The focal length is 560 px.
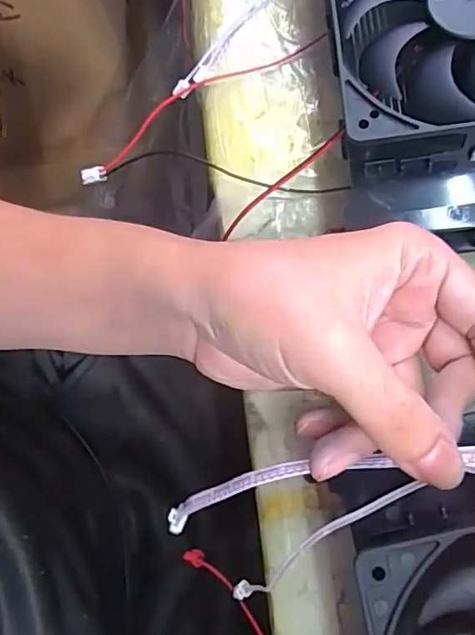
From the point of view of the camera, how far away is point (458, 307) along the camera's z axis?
0.639ft

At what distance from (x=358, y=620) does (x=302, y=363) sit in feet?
0.479

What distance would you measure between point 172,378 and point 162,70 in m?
0.252

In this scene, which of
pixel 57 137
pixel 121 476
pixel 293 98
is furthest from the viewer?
pixel 57 137

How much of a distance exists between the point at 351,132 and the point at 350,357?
0.327 feet

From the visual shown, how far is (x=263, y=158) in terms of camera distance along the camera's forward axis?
0.309 metres

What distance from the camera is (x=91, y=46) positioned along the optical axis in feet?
1.861

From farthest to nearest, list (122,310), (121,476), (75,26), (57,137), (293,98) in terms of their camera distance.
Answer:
(57,137), (75,26), (121,476), (293,98), (122,310)

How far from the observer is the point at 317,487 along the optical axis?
0.873ft

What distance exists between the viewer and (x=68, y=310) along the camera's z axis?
25.7cm

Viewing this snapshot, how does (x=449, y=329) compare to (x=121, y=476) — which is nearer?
(x=449, y=329)

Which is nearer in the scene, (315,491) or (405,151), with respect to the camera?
(405,151)

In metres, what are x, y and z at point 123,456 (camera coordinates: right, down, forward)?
(-0.082, 0.103, 0.448)

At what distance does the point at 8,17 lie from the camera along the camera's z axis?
524mm

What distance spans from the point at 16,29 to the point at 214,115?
1.074ft

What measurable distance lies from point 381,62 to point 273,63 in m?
0.106

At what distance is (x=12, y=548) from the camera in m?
0.274

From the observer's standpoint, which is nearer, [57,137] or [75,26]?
[75,26]

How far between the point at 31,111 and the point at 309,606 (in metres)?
0.595

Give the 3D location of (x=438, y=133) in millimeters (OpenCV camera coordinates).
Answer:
(81, -75, 211)

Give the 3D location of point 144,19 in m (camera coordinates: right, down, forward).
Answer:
(-0.107, -0.353, 0.658)

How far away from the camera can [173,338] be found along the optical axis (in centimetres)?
23.1

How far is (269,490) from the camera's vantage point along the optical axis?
272mm
